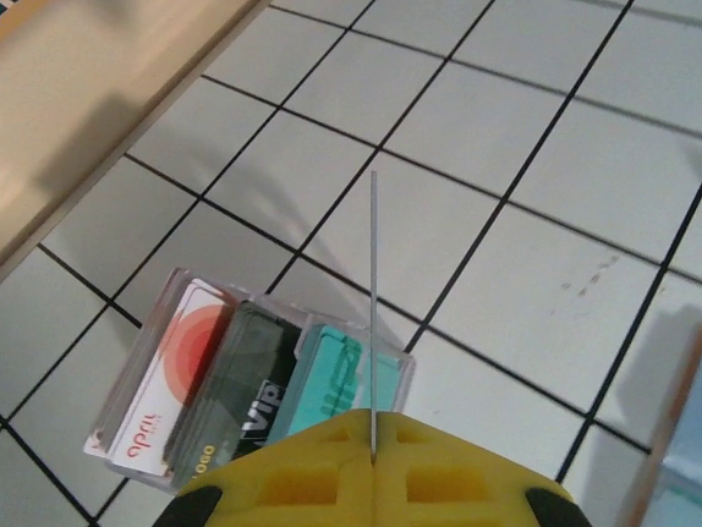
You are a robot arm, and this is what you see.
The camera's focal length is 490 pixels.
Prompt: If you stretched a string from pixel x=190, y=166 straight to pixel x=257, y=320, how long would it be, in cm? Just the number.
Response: 19.6

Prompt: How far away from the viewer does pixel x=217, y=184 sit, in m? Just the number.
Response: 0.375

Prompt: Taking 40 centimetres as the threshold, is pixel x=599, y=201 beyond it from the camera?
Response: No.

